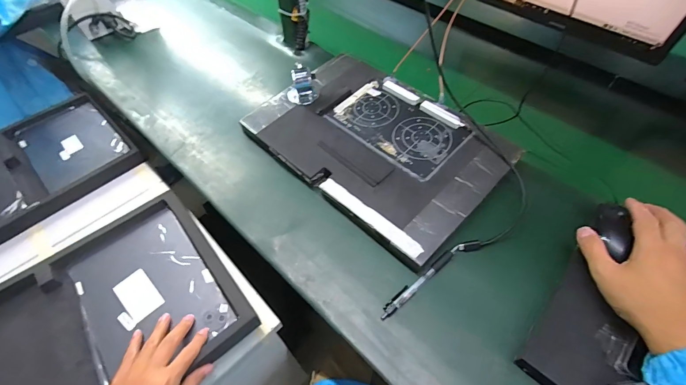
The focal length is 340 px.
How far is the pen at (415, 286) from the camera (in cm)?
43.4
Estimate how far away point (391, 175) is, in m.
0.526
